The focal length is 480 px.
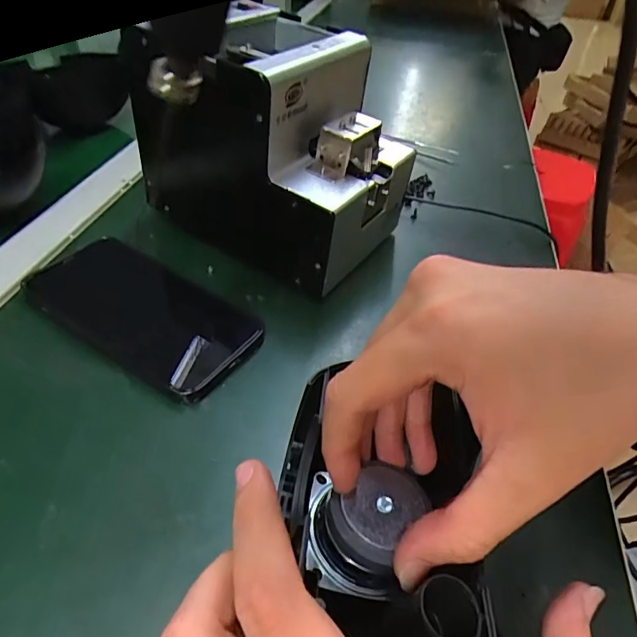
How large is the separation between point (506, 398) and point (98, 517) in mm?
197

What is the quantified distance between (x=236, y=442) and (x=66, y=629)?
10.8cm

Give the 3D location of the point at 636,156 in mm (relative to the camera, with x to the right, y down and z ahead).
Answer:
(1254, -639, 1876)

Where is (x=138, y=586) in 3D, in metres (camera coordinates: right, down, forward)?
(-0.080, 0.120, 0.212)

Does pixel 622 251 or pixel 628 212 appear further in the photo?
pixel 628 212

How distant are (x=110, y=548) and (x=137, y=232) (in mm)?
258

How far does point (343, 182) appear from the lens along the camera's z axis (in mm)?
330

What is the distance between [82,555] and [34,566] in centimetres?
2.0

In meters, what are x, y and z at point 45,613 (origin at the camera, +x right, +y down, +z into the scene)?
(-0.115, 0.124, 0.200)

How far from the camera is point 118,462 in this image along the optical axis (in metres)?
0.251

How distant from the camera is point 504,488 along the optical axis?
0.156 meters

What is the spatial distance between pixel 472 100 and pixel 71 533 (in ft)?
2.397

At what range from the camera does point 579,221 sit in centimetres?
116.7

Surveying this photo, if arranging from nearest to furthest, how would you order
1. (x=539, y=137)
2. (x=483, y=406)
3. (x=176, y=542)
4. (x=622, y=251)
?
(x=483, y=406), (x=176, y=542), (x=622, y=251), (x=539, y=137)

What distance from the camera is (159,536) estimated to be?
22.8cm

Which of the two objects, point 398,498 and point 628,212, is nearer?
point 398,498

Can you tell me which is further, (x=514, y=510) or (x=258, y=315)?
(x=258, y=315)

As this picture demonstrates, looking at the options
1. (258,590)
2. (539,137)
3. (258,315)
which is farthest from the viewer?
(539,137)

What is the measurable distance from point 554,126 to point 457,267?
72.26 inches

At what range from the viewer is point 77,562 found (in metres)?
0.215

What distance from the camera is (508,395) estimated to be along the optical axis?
0.488 ft

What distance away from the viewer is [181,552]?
224 mm

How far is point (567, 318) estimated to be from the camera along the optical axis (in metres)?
0.150
